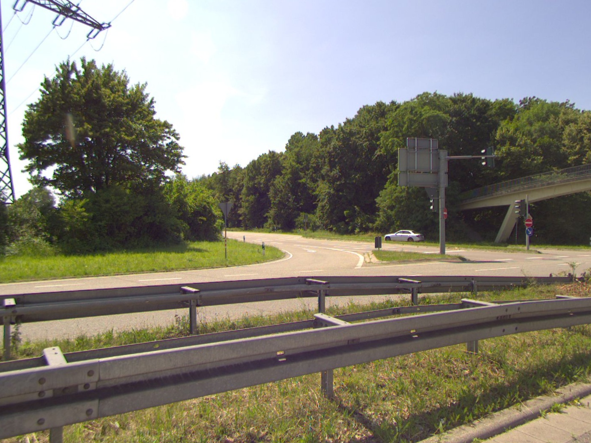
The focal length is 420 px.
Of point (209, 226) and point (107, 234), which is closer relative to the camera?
point (107, 234)

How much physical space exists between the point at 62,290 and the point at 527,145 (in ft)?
193

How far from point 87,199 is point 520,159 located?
49397 millimetres

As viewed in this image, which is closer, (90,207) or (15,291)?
(15,291)

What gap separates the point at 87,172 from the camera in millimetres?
26708

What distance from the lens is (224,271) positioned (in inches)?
587

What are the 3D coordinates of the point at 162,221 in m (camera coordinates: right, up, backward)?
(-8.03, 0.01, -24.76)

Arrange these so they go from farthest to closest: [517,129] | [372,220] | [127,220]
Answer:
1. [372,220]
2. [517,129]
3. [127,220]

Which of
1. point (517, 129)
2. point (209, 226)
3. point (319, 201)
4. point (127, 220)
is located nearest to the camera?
point (127, 220)

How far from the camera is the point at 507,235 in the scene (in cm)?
5048

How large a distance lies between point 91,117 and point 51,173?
7.13 metres

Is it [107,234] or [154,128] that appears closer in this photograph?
[107,234]

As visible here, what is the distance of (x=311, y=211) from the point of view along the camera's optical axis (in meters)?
79.7

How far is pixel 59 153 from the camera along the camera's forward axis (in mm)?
23846

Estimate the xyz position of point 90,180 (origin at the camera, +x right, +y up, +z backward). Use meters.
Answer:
(-12.65, 2.42, -24.78)

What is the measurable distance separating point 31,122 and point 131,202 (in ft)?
25.1

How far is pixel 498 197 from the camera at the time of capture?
49809 mm

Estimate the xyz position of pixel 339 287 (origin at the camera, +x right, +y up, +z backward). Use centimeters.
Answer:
(71, -104, -695)

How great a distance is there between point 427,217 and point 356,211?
43.2 ft

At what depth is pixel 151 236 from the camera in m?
25.5

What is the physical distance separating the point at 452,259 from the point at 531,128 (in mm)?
44938

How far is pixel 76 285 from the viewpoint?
10775mm

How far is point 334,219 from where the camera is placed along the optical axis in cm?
6994
